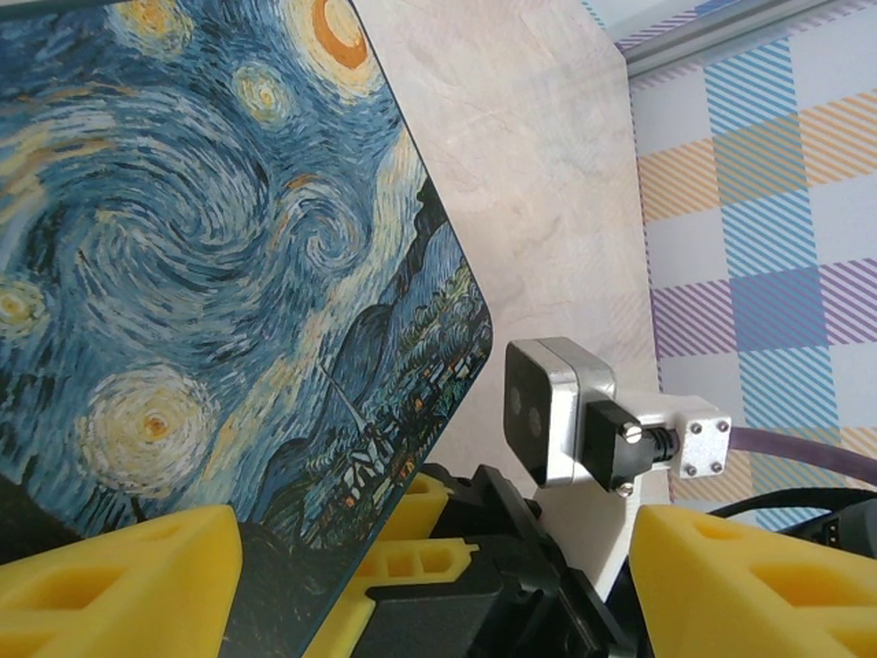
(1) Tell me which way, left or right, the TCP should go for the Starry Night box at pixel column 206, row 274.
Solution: Left.
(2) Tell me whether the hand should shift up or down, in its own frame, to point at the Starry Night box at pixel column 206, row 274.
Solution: Up.
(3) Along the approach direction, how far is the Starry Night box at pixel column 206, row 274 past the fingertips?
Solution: About 29 millimetres.
